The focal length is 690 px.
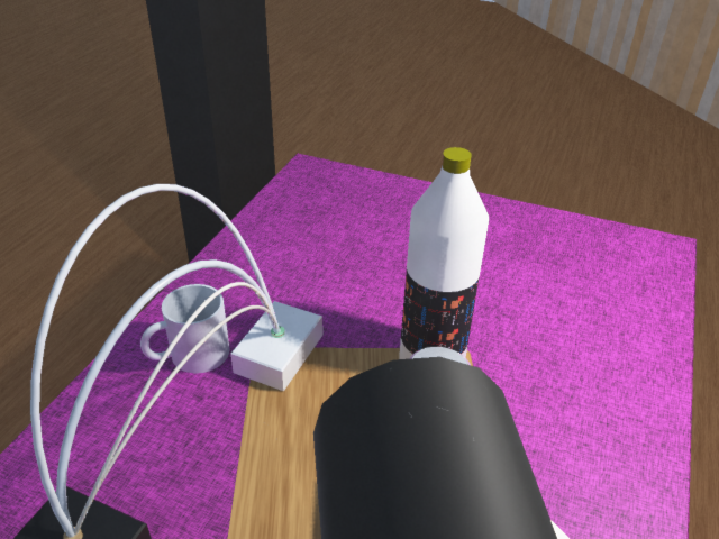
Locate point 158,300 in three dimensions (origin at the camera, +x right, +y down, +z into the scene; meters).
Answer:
(-0.298, 0.046, 1.012)

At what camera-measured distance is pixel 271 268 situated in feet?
3.534

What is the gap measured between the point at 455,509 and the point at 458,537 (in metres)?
0.012

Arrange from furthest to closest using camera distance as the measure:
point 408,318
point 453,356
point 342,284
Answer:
point 342,284 > point 408,318 > point 453,356

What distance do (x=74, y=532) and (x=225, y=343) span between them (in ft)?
1.132

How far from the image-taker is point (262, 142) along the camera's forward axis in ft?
6.993

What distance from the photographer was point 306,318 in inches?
36.59

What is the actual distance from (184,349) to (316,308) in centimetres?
21.3

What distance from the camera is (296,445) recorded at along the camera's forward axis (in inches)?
31.93

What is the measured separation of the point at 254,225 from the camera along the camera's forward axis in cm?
117.2

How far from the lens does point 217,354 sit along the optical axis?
895mm

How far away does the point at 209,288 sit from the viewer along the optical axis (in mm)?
901

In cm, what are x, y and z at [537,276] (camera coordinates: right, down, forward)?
(27.8, 1.2, 107.7)

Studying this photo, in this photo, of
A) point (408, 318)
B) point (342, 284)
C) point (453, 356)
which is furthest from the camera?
point (342, 284)

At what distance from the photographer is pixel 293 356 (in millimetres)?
876

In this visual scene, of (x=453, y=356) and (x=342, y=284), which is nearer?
(x=453, y=356)

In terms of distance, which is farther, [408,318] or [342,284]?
[342,284]

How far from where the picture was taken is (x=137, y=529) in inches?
23.91

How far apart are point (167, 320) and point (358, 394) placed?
1.931 feet

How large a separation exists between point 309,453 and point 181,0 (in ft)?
4.157

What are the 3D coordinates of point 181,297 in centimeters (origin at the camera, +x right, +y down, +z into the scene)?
(-23.7, 3.7, 90.6)

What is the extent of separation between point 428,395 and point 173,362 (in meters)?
0.668

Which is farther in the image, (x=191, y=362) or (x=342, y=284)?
(x=342, y=284)
